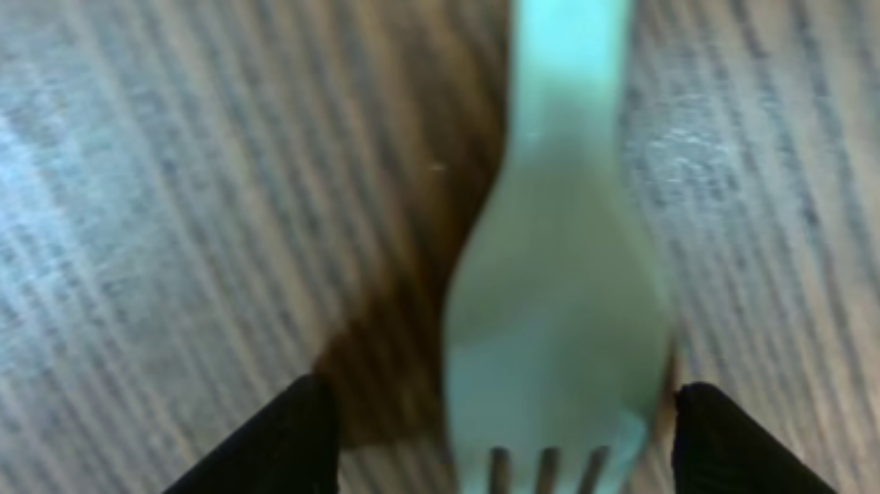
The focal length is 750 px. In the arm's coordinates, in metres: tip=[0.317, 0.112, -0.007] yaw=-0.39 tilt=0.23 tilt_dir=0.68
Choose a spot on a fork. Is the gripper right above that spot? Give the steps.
Fork: at (557, 327)
Where the gripper would land: (501, 395)
Offset right in the image ≈ 0.007 m
Offset up in the image ≈ 0.009 m
Image right, in the arm's axes = (cos(yaw), sin(yaw)) = (cos(-0.39), sin(-0.39)) = (0.925, -0.380)
Image up, in the arm's axes = (-sin(yaw), cos(yaw)) = (0.380, 0.925)
Move = offset right × image right + offset up × image up = 0.007 × (0.925, -0.380) + 0.009 × (0.380, 0.925) = (0.010, 0.006) m
Goal = tip + move = (0.317, 0.112) + (0.010, 0.006) = (0.327, 0.118) m
Length of the move = √(0.010² + 0.006²) = 0.012 m
Lined up (within 0.02 m)? 0.012 < 0.02, so yes
